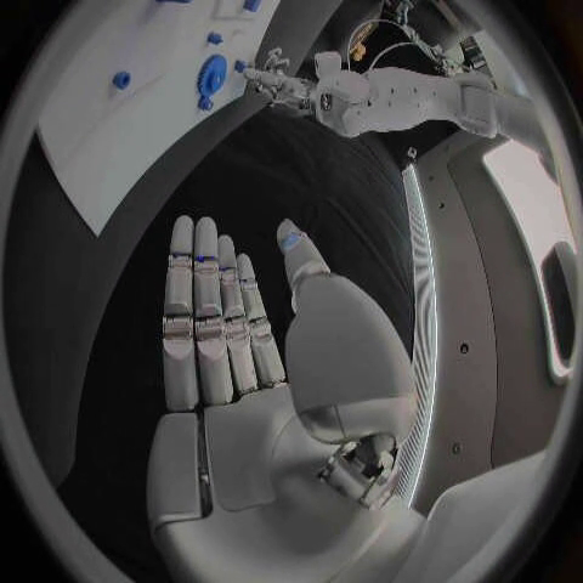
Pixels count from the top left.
Q1. What's the range from the camera to point (258,201)?
A. 5.4 inches
B. 26.0 inches
C. 56.8 inches
D. 11.9 inches
A1. B

Q2. How far back from the lens is point (288,147)?
A. 33.2 inches
B. 119.9 inches
C. 63.1 inches
A2. A

Q3. Judge whether point (375,154) lies more than 100 inches away from the camera.
A. Yes
B. No
A3. B

Q4. Tell me the distance from the viewpoint to point (412,205).
A. 68.2 inches
B. 20.7 inches
C. 123.6 inches
D. 37.6 inches
A4. A

Q5. Going by depth from the camera, is point (384,282) the nearer one relative to point (289,141)?
A. Yes
B. No
A5. B

Q6. what is distance of point (264,114) to the camera
A. 9.1 inches
B. 13.8 inches
C. 32.2 inches
D. 21.1 inches
A6. C

